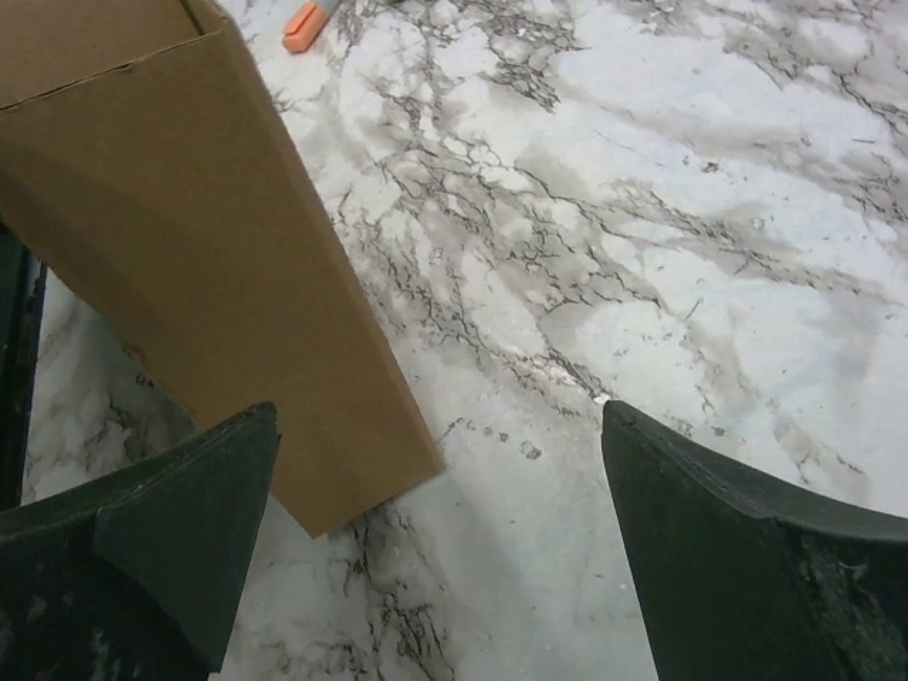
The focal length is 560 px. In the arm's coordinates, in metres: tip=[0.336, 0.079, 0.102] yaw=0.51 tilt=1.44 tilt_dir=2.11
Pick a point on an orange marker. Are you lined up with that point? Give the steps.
Orange marker: pixel (301, 31)
Where the gripper would land if lowered straight down: (509, 509)
Error right in the image ≈ -0.146 m
Error up in the image ≈ 0.404 m
Image right, in the arm's axes = (cos(yaw), sin(yaw)) = (cos(0.51), sin(0.51)) = (0.873, 0.488)
Image up, in the arm's axes = (-sin(yaw), cos(yaw)) = (-0.488, 0.873)
Move = error right · image right + error up · image up = -0.146 · (0.873, 0.488) + 0.404 · (-0.488, 0.873) = (-0.325, 0.281) m
New position = tip + move = (0.336, 0.079) + (-0.325, 0.281) = (0.011, 0.360) m
Length of the move = √((-0.325)² + 0.281²) = 0.430 m
Lined up (within 0.02 m)? 0.430 ≥ 0.02, so no
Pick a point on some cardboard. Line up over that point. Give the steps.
Cardboard: pixel (156, 183)
Where the gripper would land if lowered straight down: (509, 509)
Error right in the image ≈ -0.041 m
Error up in the image ≈ 0.031 m
Image right, in the arm's axes = (cos(yaw), sin(yaw)) = (cos(0.51), sin(0.51)) = (0.873, 0.488)
Image up, in the arm's axes = (-sin(yaw), cos(yaw)) = (-0.488, 0.873)
Move = error right · image right + error up · image up = -0.041 · (0.873, 0.488) + 0.031 · (-0.488, 0.873) = (-0.051, 0.007) m
New position = tip + move = (0.336, 0.079) + (-0.051, 0.007) = (0.285, 0.086) m
Length of the move = √((-0.051)² + 0.007²) = 0.051 m
Lined up before moving (within 0.02 m)? 0.051 ≥ 0.02, so no
